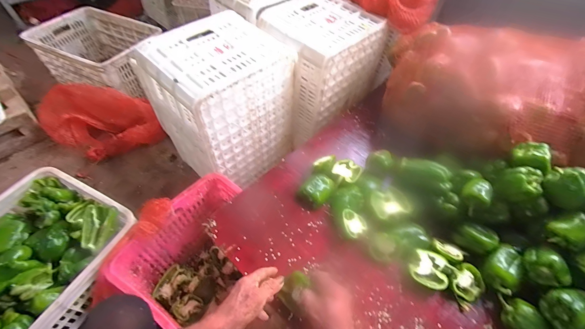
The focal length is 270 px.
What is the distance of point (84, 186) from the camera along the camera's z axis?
73.2cm

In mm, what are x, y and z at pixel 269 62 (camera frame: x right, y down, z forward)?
(-62, -274, 730)

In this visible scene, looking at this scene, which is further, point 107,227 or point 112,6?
point 112,6

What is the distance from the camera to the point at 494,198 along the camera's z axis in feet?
2.02

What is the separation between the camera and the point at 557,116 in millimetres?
610

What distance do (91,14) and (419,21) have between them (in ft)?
4.86

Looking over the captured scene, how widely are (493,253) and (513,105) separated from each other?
33.1cm

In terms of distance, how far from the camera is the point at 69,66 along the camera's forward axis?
45.52 inches

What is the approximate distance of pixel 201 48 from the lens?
746mm

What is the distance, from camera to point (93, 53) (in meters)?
1.43

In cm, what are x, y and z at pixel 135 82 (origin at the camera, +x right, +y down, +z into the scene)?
(-68.8, -35.9, 119.2)

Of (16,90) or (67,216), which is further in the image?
(16,90)

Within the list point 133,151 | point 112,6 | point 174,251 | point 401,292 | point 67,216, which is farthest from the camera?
point 112,6

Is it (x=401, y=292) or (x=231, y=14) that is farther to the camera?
(x=231, y=14)

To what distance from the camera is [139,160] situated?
111.4 centimetres

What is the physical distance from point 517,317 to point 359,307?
0.29 m

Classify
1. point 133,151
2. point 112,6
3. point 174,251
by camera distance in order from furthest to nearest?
point 112,6 > point 133,151 > point 174,251

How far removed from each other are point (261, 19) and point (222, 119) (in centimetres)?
36.7

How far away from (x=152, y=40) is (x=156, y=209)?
0.46 metres

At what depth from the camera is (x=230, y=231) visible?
65.7 cm

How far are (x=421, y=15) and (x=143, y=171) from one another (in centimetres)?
115.3

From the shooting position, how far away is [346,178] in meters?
0.72

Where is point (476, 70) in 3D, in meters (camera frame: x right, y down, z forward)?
(0.439, -0.223, 0.649)
